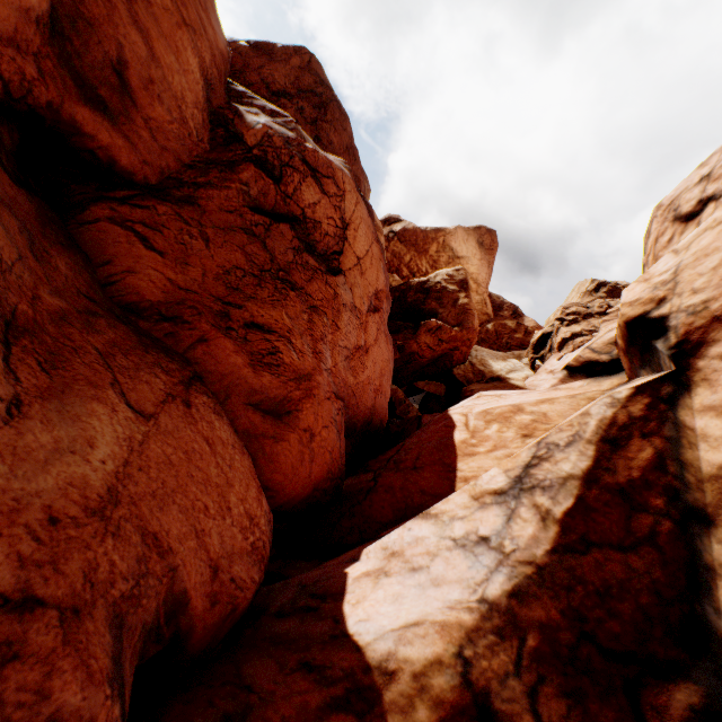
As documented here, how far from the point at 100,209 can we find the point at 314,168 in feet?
30.8

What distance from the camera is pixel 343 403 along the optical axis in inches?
517

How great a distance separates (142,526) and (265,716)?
114 inches

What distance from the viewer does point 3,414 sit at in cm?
409

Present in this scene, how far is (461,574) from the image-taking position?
20.2 ft

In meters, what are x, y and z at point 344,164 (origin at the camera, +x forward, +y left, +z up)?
(18.84, 0.85, 10.28)

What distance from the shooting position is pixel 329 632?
5703 millimetres

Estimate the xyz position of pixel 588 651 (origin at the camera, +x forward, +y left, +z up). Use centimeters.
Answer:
(518, -326, -416)

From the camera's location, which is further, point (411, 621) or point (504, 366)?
point (504, 366)

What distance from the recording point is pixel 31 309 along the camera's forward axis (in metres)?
5.38

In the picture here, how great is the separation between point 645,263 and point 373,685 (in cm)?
1427

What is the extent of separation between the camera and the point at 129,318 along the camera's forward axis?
7.90m

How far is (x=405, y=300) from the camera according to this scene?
37719 mm

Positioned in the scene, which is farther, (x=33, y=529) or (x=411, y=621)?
(x=411, y=621)

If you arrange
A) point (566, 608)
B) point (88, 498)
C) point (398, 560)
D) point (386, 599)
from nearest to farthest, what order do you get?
point (88, 498)
point (566, 608)
point (386, 599)
point (398, 560)

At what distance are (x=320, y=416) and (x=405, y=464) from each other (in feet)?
13.0

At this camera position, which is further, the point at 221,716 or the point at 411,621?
the point at 411,621

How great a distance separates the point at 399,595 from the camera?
247 inches

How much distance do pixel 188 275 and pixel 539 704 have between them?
10855mm

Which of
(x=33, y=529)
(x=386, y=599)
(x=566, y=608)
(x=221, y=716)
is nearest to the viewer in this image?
(x=33, y=529)

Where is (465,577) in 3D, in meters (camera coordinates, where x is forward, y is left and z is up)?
(6.09, -1.76, -3.64)

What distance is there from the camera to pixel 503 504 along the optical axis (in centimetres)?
666

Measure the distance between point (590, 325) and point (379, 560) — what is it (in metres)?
35.0
